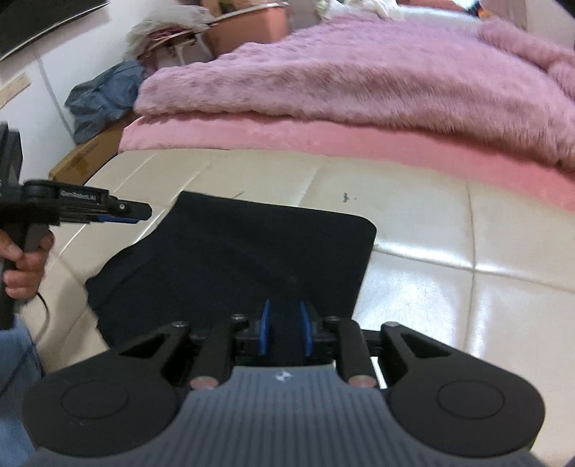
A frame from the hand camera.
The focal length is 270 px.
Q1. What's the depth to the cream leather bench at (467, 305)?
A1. roughly 0.193 metres

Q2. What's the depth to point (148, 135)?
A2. roughly 0.598 metres

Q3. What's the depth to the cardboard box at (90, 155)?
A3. roughly 1.029 metres

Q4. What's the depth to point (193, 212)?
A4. roughly 0.309 metres

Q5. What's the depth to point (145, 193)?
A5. roughly 0.428 metres

